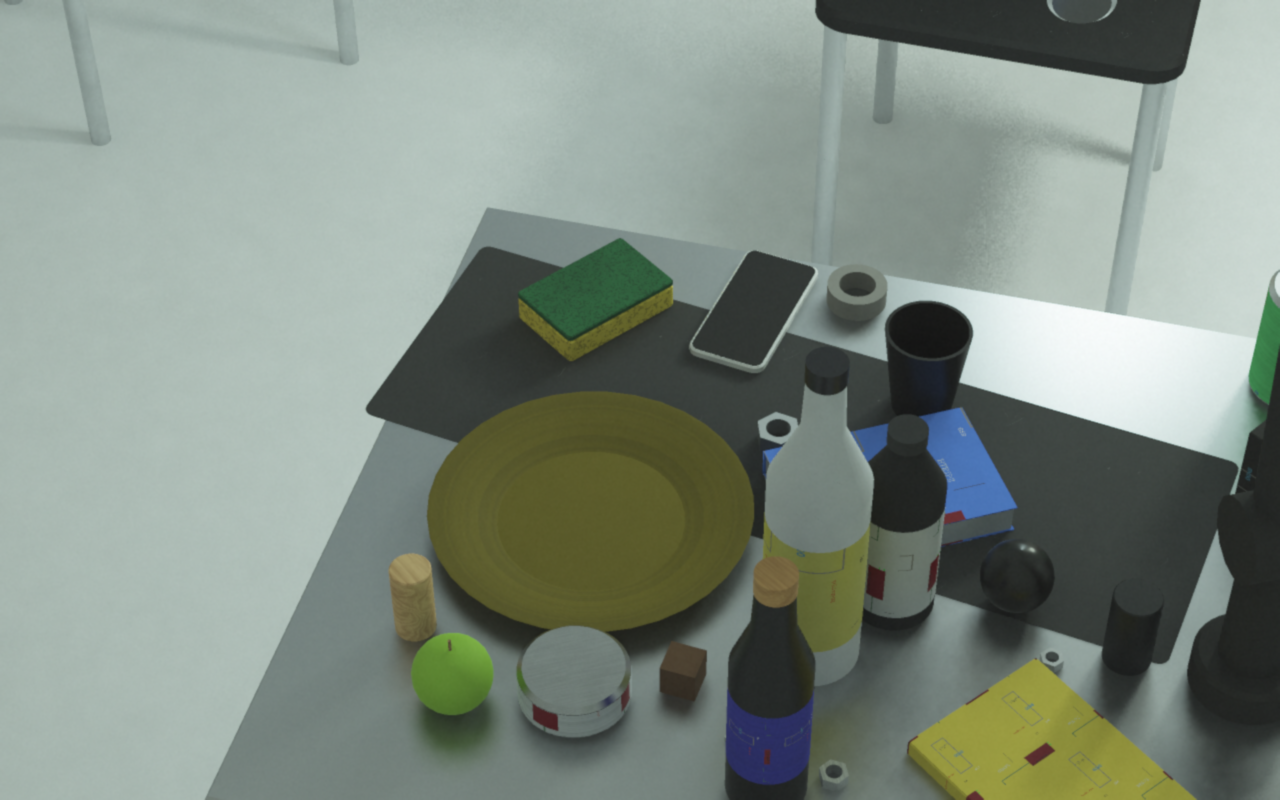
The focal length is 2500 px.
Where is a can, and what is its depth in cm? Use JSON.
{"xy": [574, 681], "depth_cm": 183.1}
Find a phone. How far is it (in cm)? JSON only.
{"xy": [753, 311], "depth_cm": 215.2}
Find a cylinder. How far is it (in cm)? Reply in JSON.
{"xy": [412, 597], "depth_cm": 186.7}
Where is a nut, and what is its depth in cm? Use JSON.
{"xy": [836, 769], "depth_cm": 181.1}
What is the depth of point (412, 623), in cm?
188.8
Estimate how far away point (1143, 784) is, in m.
1.79
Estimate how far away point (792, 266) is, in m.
2.19
